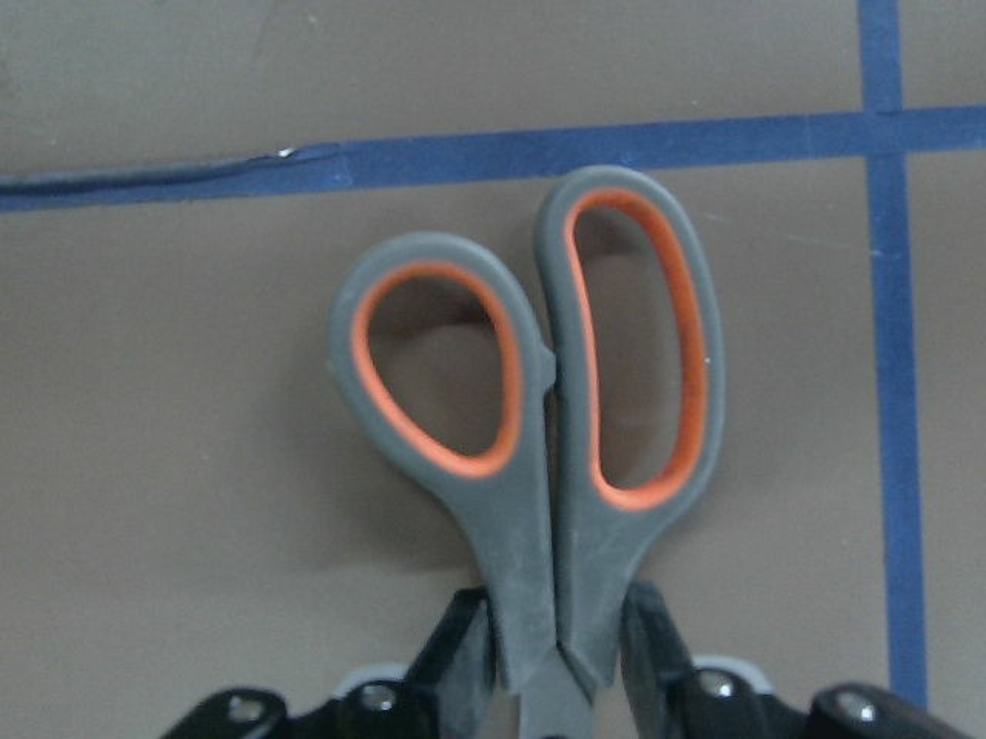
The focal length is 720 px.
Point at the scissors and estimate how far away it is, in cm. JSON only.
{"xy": [556, 570], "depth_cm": 14.6}
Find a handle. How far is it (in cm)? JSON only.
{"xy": [607, 530], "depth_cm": 14.5}
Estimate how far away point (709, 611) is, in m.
0.164
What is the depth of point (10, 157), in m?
0.139
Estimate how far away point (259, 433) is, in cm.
14.9
